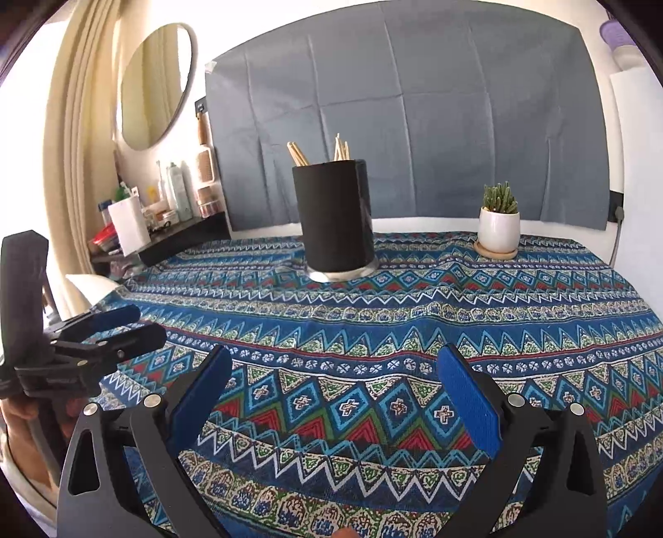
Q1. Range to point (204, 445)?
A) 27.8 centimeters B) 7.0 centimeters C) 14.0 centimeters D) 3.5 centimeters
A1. C

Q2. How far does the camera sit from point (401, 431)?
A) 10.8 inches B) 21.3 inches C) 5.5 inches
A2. C

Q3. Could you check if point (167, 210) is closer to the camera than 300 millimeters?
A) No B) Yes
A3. A

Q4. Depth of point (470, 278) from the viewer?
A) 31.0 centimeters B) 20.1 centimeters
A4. A

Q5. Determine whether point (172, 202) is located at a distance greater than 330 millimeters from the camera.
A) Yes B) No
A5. A

